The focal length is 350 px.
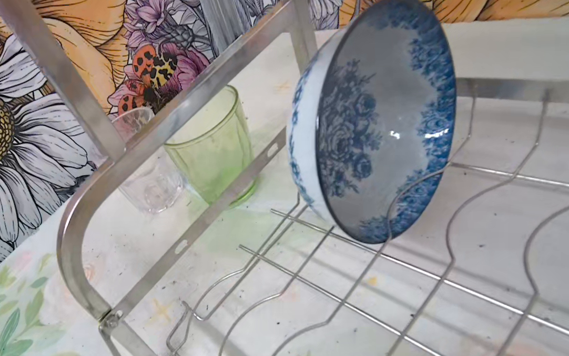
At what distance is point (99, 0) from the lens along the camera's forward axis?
552 millimetres

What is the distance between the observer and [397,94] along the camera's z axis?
265mm

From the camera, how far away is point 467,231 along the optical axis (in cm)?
28.1

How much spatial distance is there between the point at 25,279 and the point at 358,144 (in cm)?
42.4

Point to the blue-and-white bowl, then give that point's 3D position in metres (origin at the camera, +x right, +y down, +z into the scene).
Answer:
(375,133), at (0.057, -0.025, 0.272)

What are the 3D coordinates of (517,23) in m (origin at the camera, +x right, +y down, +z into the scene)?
(0.213, -0.131, 0.442)

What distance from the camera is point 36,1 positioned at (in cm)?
48.4

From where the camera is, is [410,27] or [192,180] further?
[192,180]

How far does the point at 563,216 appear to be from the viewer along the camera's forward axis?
0.27 m

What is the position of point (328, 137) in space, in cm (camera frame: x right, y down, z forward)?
(2.5, -2.3, 25.6)

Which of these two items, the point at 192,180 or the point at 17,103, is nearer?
the point at 192,180

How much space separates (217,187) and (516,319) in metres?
0.24

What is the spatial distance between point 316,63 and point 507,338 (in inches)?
6.92

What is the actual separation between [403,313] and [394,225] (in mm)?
57

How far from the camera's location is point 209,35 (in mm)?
719

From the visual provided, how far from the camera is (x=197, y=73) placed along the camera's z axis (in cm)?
71.5

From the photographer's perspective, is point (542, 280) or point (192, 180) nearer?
point (542, 280)

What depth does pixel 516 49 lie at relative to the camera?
0.41 meters
